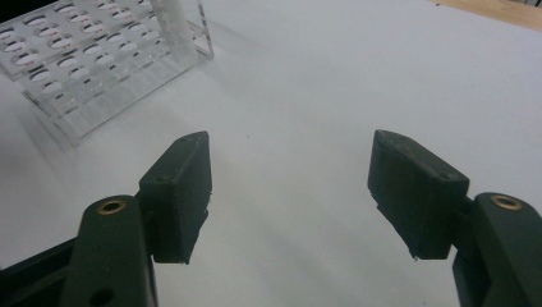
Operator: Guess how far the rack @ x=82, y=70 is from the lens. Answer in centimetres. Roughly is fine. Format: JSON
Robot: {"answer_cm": 23}
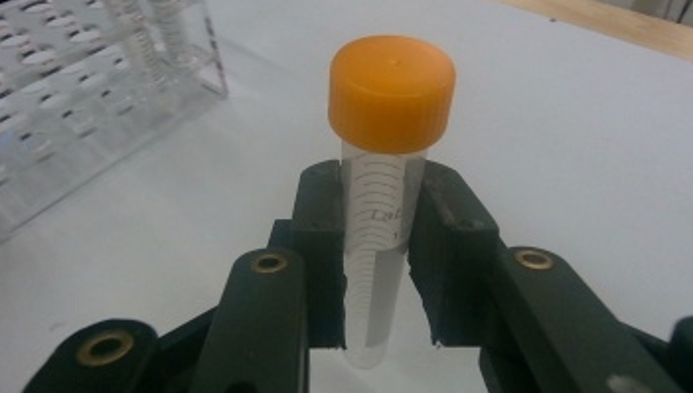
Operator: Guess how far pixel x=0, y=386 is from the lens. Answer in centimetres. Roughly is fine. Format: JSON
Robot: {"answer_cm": 17}
